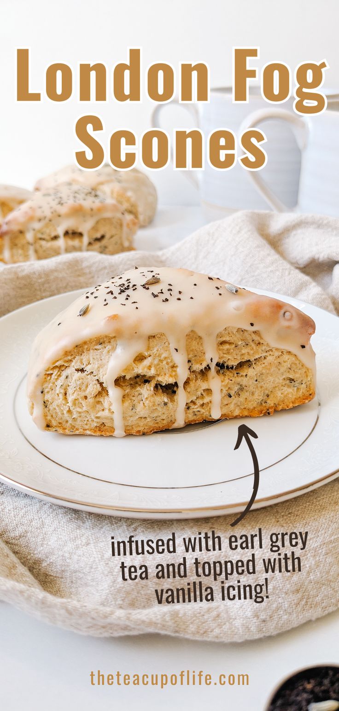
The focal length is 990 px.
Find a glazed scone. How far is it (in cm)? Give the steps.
Position in the image: (169, 357)
Edge pixels: (30, 370), (307, 342)
Size in pixels = √((307 − 30)² + (370 − 342)²) = 278 px
Actual size ≈ 12.1 cm
Depth = focal length × actual size / size in pixels = 990 × 12.1 / 278 = 43.1 cm
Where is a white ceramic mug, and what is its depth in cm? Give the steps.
Position in the image: (237, 177)
Edge pixels: (176, 100), (290, 207)
Size in pixels = √((290 − 176)² + (207 − 100)²) = 156 px
Actual size ≈ 10.7 cm
Depth = focal length × actual size / size in pixels = 990 × 10.7 / 156 = 67.9 cm
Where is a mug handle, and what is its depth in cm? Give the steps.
Position in the image: (299, 139)
Edge pixels: (270, 205), (278, 109)
Size in pixels = √((278 − 270)² + (205 − 109)²) = 96 px
Actual size ≈ 5.9 cm
Depth = focal length × actual size / size in pixels = 990 × 5.9 / 96 = 60.8 cm
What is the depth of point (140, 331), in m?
0.417
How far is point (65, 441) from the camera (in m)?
0.420
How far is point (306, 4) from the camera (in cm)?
80.5
